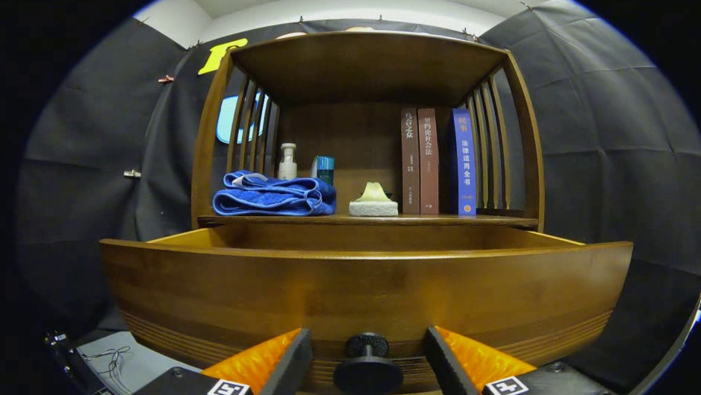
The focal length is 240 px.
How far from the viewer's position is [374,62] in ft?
1.473

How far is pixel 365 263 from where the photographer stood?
0.127 meters

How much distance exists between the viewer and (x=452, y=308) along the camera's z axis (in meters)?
0.123

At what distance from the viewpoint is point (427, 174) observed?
489 mm

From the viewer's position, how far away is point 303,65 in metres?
0.453

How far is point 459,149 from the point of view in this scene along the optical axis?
1.531 ft

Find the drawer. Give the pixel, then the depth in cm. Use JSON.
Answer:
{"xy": [363, 290], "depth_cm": 12.7}

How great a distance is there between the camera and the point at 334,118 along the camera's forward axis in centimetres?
67.4

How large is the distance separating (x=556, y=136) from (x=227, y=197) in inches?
42.04

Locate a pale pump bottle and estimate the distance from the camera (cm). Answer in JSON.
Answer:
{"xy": [287, 162], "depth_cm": 54.9}

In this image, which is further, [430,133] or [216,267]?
[430,133]

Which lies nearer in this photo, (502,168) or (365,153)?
(502,168)

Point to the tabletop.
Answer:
(482, 219)

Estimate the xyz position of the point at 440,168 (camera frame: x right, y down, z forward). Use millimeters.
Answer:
(224, -89, 586)

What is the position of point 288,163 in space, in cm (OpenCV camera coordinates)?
(-14.3, -9.2, 54.7)

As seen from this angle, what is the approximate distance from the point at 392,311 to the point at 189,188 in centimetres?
116.8

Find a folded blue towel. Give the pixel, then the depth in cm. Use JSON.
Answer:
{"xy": [274, 194], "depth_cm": 34.0}

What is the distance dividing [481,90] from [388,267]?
56.5 centimetres

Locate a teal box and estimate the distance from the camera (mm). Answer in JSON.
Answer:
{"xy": [325, 168], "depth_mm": 535}

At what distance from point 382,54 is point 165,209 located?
1.176m

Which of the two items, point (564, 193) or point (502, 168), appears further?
point (564, 193)

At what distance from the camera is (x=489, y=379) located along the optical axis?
0.058 metres
